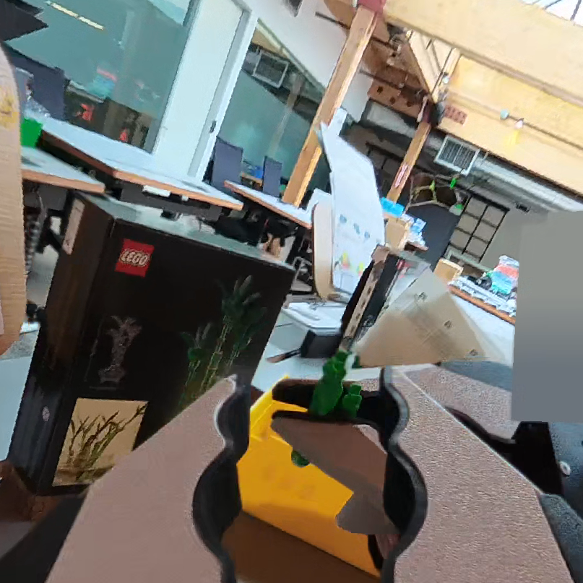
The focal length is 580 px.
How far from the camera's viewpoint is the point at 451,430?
0.10 m

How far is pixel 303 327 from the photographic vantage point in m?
1.50

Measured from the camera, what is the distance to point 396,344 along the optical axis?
92.8 centimetres

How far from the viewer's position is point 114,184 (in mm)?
2652

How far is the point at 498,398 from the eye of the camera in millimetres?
213
